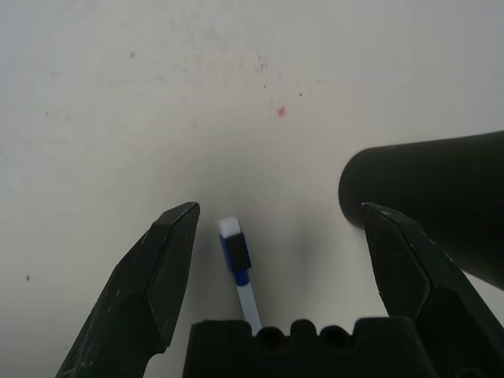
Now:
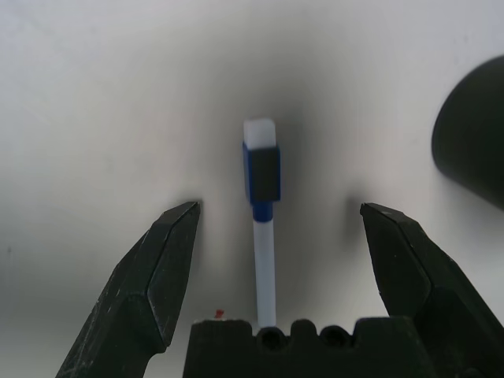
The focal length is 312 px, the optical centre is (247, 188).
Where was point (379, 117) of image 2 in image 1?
[301, 193]
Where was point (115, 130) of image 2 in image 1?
[134, 236]
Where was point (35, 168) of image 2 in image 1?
[81, 272]
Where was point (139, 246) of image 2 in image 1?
on the gripper
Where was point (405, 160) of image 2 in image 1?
[328, 216]
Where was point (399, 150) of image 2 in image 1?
[322, 210]
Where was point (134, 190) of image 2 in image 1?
hidden
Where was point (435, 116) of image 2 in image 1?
[337, 185]
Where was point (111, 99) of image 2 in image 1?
[131, 216]
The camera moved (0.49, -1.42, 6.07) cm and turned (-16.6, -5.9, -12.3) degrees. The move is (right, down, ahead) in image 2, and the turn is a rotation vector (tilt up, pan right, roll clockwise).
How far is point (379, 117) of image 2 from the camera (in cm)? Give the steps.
In image 1: (301, 193)
Lens distortion: small
Without the rotation = (301, 193) rotated by (16.6, 5.9, 12.3) degrees = (345, 116)
Parallax in x = 345 − 379 = -34 px
Pixels from centre = 345 − 247 = 98 px
Depth = (focal length × move right − pixels from centre × move ahead) / parallax = (312 × 0.49 − 98 × 6.07) / (-34) = (152.88 − 594.86) / (-34) = -441.98 / (-34) = 13.0 cm
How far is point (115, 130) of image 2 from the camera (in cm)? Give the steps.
In image 1: (134, 236)
Lens distortion: small
Without the rotation = (134, 236) rotated by (16.6, 5.9, 12.3) degrees = (171, 124)
Parallax in x = 171 − 115 = 56 px
Pixels from centre = 171 − 247 = -76 px
Depth = (focal length × move right − pixels from centre × move ahead) / parallax = (312 × 0.49 − (-76) × 6.07) / 56 = (152.88 − (-461.32)) / 56 = 614.2 / 56 = 11.0 cm
